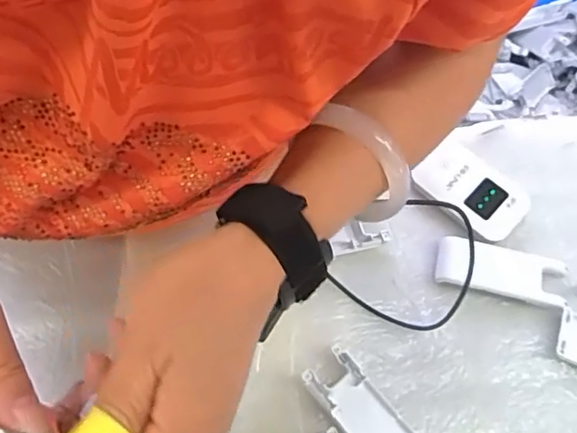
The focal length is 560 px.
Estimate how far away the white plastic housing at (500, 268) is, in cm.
45.7
